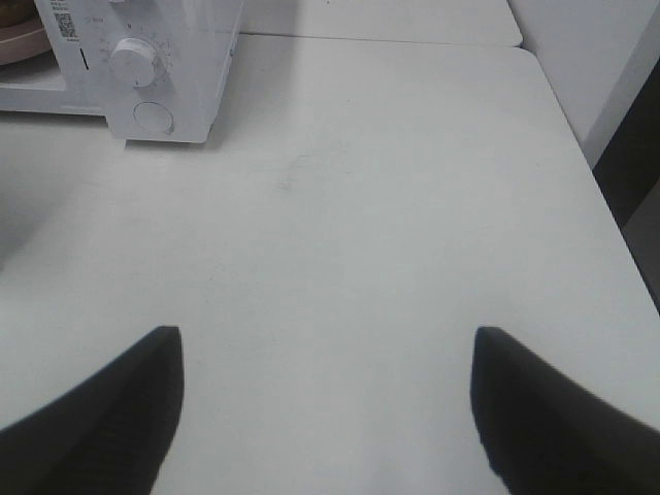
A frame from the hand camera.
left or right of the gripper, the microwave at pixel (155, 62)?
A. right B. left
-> B
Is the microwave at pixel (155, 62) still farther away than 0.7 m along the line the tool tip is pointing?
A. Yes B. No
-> B
